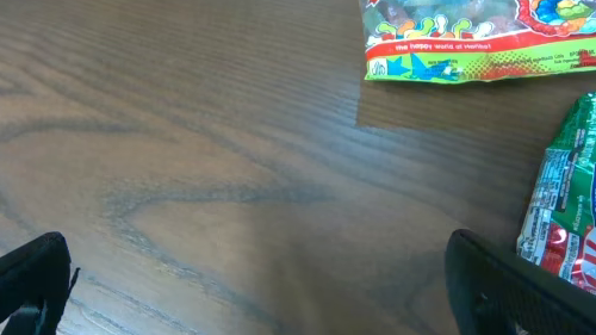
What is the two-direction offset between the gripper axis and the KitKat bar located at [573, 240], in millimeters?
130 millimeters right / 37 millimeters down
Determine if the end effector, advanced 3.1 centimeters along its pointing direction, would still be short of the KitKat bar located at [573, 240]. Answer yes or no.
yes
